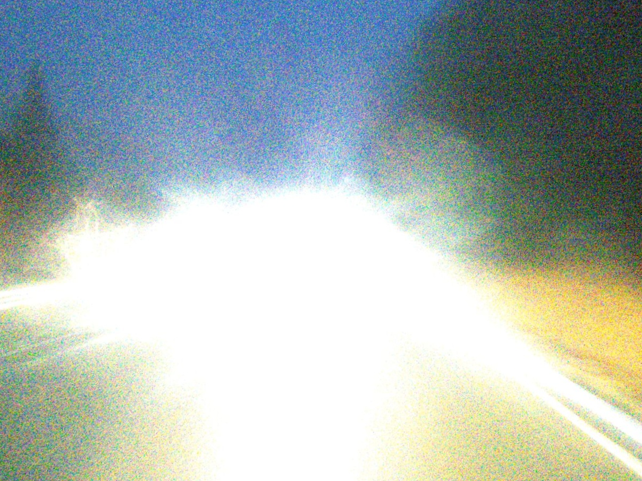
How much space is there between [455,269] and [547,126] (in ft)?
31.4

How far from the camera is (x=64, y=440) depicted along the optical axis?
7039 millimetres

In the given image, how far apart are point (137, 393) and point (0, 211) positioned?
4943 centimetres

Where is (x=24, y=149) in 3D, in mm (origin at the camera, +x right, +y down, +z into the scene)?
(-18370, -5396, 55072)

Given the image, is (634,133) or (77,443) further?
(634,133)

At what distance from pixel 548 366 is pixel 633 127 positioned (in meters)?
12.8

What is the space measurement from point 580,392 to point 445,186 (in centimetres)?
4684

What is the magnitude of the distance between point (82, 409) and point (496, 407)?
3.96 meters

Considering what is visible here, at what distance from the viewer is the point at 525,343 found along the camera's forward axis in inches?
511

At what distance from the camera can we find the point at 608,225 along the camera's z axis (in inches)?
872

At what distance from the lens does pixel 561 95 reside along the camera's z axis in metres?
26.1

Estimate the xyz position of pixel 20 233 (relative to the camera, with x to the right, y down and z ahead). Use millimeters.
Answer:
(-18613, -408, 54959)

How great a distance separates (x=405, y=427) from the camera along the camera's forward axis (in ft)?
24.2

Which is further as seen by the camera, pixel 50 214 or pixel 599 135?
pixel 50 214

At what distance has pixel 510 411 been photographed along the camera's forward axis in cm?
824

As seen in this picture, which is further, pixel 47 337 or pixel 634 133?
pixel 634 133

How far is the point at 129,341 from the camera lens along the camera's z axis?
1416 centimetres

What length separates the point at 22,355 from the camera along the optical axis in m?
12.6

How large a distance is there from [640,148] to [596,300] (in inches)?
286

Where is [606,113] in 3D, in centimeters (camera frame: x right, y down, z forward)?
(792, -336, 2335)

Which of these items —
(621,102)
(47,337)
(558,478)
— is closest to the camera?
(558,478)

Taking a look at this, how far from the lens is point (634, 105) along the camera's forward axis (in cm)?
2119

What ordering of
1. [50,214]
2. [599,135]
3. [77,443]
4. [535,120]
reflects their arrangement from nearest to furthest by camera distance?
[77,443]
[599,135]
[535,120]
[50,214]
